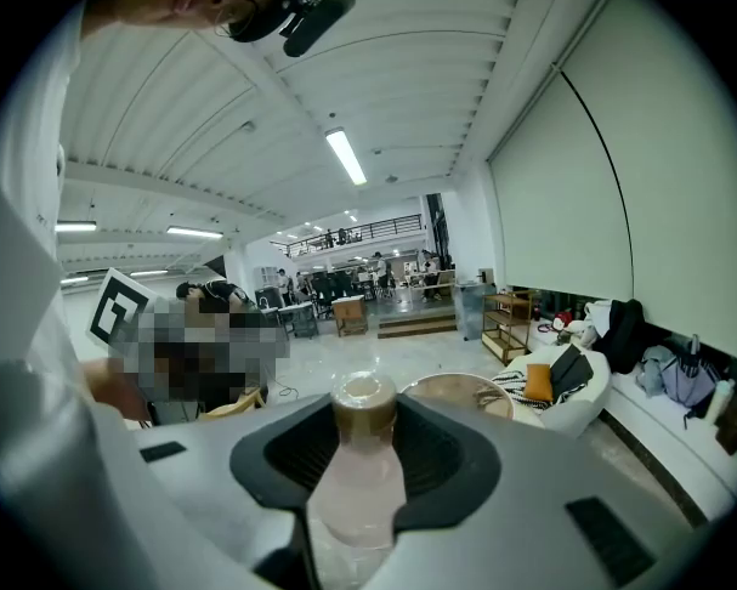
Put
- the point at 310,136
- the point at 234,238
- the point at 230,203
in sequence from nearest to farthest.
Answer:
the point at 310,136 < the point at 230,203 < the point at 234,238

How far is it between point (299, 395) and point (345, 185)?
3.37 metres

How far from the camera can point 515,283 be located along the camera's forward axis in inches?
80.32

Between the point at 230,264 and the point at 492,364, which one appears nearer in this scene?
the point at 492,364

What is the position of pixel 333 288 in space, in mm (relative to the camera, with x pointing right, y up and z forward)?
(-862, 163, 4449)

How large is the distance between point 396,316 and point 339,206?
8.447 ft

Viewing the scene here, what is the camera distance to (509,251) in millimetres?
2087

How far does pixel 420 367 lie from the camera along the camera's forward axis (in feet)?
6.57

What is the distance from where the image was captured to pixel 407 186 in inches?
131.17

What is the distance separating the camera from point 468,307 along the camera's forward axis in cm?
238.3

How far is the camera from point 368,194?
11.429 ft

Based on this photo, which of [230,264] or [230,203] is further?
[230,264]

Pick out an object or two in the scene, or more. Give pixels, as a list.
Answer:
- white sofa (571, 407)

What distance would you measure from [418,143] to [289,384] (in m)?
3.62

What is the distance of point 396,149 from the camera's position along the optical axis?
223.2 centimetres

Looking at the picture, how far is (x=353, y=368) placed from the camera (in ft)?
7.42

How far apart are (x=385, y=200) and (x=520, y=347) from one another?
339.0 cm

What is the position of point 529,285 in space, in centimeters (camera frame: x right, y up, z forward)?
(188.3, 12.5, 174.1)
